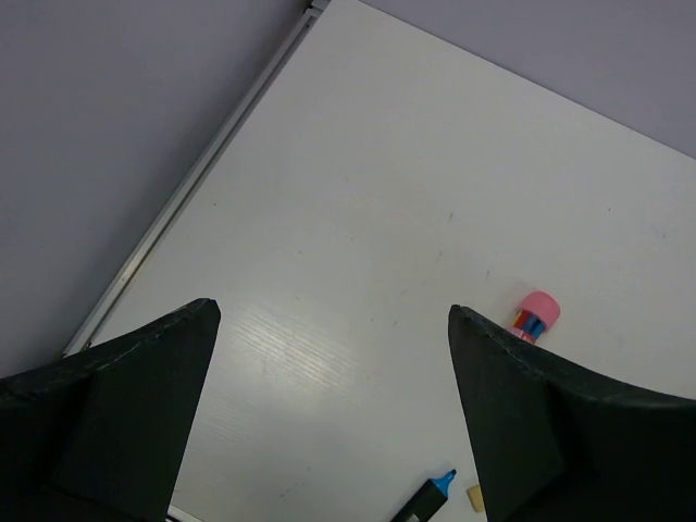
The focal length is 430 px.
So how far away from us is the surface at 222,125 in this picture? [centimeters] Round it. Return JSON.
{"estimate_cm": 61}

